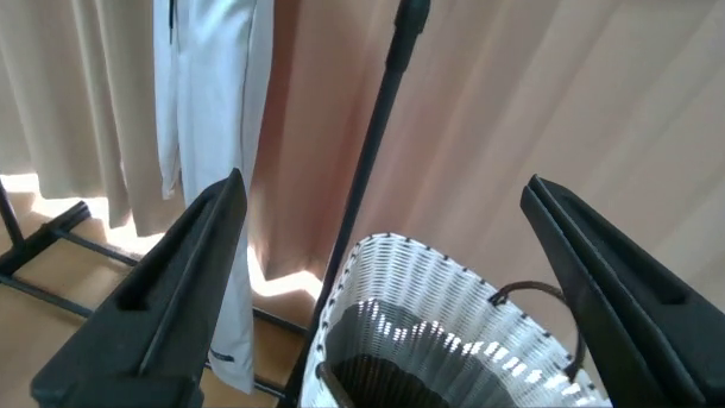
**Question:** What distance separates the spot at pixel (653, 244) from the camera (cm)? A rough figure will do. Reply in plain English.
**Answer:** The spot at pixel (653, 244) sits 81 cm from the camera.

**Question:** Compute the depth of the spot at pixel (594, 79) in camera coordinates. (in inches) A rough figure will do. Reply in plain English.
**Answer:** The estimated depth of the spot at pixel (594, 79) from the camera is 25 in.

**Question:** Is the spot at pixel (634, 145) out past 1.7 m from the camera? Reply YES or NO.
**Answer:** NO.

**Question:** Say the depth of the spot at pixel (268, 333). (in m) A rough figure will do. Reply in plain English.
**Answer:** The range from the camera to the spot at pixel (268, 333) is 0.93 m.

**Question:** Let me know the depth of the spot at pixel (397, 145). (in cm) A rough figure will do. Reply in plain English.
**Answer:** The camera is separated from the spot at pixel (397, 145) by 76 cm.

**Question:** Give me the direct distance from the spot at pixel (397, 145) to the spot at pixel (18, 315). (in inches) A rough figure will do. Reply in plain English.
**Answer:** In the real scene, the spot at pixel (397, 145) and the spot at pixel (18, 315) are separated by 34 in, point to point.

